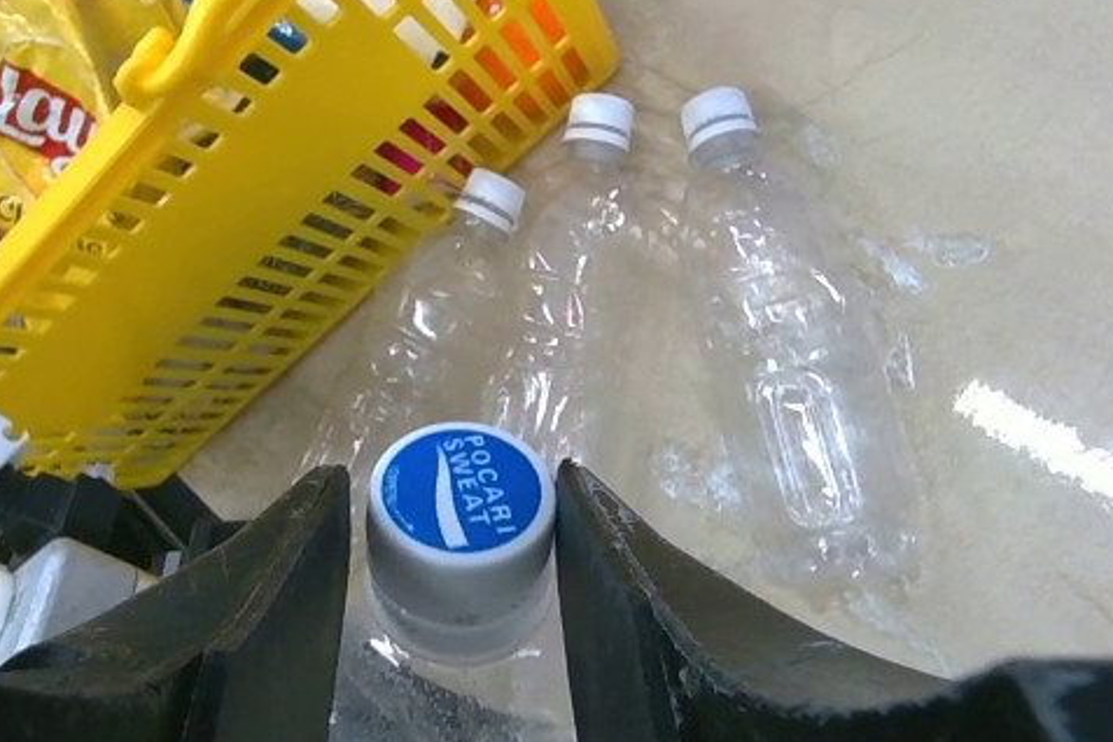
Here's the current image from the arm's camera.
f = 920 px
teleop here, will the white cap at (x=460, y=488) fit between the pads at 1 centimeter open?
no

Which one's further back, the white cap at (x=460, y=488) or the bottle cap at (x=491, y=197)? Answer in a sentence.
Between the white cap at (x=460, y=488) and the bottle cap at (x=491, y=197), the object deeper in the scene is the bottle cap.

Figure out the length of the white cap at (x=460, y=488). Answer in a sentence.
The length of the white cap at (x=460, y=488) is about 3.7 centimeters.

